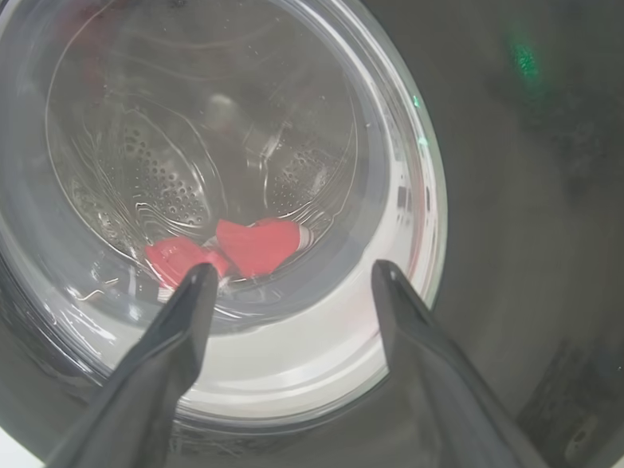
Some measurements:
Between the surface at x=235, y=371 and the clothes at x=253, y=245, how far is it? approx. 130 mm
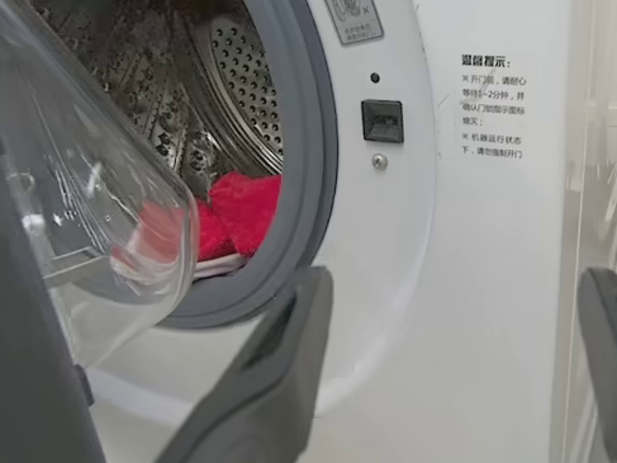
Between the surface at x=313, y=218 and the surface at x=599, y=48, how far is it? approx. 181 mm
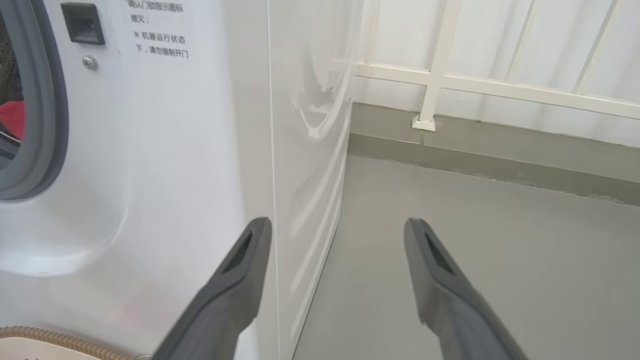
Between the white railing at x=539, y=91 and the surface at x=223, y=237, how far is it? approx. 957 mm
